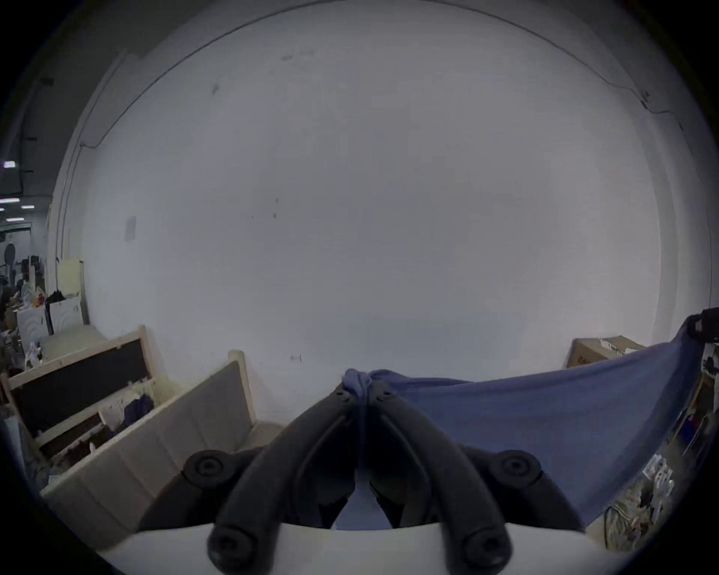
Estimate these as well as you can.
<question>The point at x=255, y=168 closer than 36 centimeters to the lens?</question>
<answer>Nope.</answer>
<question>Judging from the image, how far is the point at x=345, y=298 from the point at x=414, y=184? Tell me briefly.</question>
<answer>Approximately 45.6 centimeters.</answer>
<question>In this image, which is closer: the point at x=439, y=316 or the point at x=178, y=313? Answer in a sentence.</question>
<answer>I'd say the point at x=439, y=316.</answer>
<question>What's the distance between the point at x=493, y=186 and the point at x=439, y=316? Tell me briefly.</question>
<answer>approx 50.8 centimeters</answer>
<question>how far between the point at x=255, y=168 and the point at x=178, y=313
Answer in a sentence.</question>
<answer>They're about 84.1 centimeters apart.</answer>
